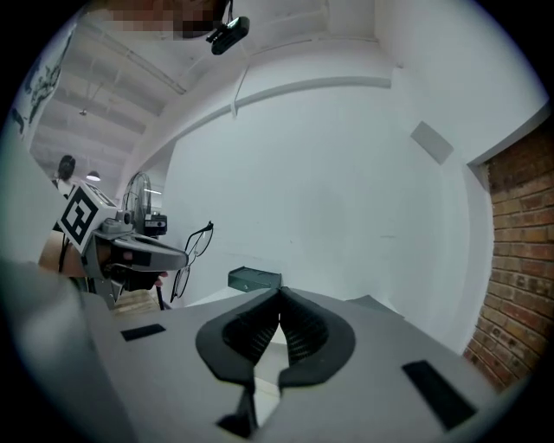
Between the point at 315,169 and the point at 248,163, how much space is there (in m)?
0.445

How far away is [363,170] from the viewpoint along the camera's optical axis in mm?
589

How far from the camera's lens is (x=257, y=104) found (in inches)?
34.35

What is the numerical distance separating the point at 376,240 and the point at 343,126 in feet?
2.201

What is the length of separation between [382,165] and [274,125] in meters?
0.721

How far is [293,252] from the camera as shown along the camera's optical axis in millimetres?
682

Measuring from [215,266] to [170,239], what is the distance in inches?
27.69

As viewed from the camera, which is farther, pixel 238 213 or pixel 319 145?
pixel 238 213

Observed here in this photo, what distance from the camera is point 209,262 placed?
88.6 cm

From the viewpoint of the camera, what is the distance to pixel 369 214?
1.862ft

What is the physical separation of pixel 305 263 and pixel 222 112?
148.9 cm

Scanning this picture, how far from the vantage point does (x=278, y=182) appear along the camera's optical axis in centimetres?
74.3

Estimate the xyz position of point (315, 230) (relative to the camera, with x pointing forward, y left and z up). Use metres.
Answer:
(0.652, -0.189, -0.044)

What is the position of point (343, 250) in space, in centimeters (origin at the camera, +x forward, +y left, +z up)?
(59.7, -31.7, -14.0)

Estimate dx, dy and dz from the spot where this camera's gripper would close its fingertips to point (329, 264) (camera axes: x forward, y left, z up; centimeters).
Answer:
(50.7, -26.1, -15.8)

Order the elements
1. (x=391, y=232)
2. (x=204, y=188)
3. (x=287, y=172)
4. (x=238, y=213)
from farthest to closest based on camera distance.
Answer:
1. (x=204, y=188)
2. (x=238, y=213)
3. (x=287, y=172)
4. (x=391, y=232)

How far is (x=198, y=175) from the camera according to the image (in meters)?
1.012

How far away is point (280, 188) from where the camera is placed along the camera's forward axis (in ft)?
2.412

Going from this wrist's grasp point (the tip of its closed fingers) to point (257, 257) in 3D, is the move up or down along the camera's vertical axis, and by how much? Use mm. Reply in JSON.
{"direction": "down", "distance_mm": 156}

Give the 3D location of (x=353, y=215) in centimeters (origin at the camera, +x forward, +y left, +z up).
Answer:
(59.3, -37.0, 3.5)

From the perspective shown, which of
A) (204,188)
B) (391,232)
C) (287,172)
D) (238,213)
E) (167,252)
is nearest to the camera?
(167,252)

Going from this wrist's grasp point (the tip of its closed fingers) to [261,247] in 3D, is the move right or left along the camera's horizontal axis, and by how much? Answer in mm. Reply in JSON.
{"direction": "left", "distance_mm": 89}

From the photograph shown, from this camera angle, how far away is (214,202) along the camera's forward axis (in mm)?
910

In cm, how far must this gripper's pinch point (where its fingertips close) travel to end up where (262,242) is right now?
65.0

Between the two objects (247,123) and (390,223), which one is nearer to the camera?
(390,223)

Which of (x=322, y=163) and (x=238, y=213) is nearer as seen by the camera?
(x=322, y=163)

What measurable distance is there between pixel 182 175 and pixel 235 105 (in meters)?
0.855
